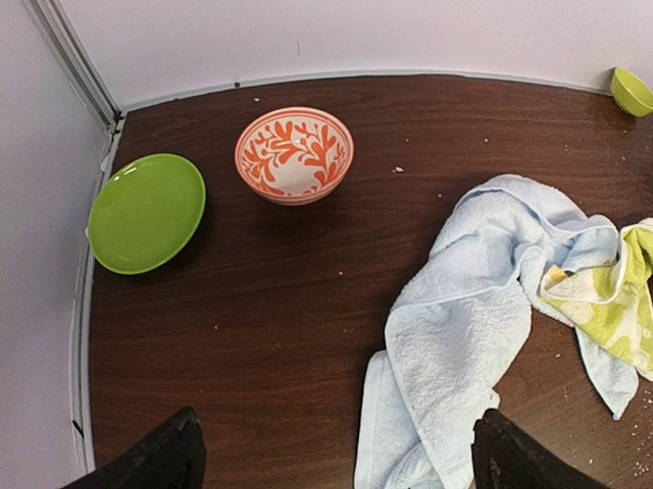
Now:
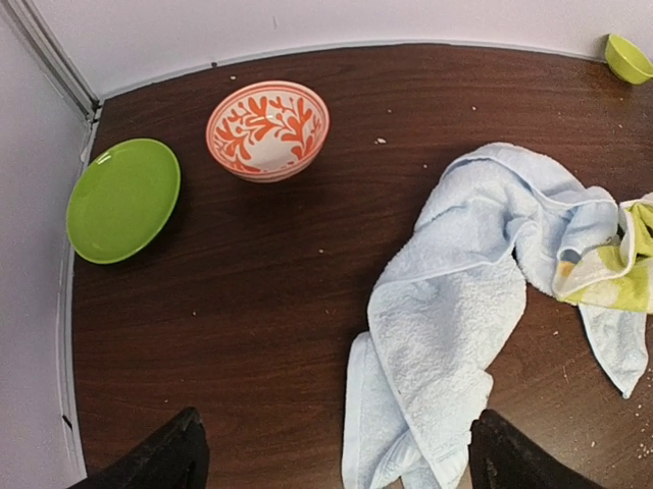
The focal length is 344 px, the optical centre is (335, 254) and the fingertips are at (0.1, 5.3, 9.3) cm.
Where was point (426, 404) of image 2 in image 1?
[438, 418]
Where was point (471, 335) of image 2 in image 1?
[481, 356]
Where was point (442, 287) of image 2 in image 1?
[454, 311]
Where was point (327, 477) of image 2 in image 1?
[339, 487]
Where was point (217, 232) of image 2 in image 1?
[241, 250]
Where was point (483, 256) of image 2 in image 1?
[492, 281]
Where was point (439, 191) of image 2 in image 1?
[453, 220]
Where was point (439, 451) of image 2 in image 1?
[448, 464]
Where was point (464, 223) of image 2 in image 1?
[476, 251]
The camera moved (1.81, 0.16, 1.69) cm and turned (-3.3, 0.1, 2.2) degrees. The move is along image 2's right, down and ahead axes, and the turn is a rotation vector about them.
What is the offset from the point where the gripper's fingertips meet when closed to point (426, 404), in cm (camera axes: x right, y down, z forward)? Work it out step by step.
In image 1: (438, 418)
Lens distortion: too large to triangulate
Estimated depth ≈ 22.7 cm
Right of the camera ≈ 6.6 cm
Down from the camera ≈ 10.8 cm
Offset = (right, down, depth) - fingertips = (6.6, 10.8, 22.7) - (0.1, 5.3, 9.3) = (6.5, 5.5, 13.4) cm
Would closing now pinch that exact spot? no
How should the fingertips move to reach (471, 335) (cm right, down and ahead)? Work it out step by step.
In image 1: (481, 356)
Lens distortion: too large to triangulate
Estimated depth ≈ 23.9 cm
Right of the camera ≈ 10.2 cm
Down from the camera ≈ 6.0 cm
Offset = (right, down, depth) - fingertips = (10.2, 6.0, 23.9) - (0.1, 5.3, 9.3) = (10.1, 0.7, 14.6) cm
Would closing now pinch that exact spot? no
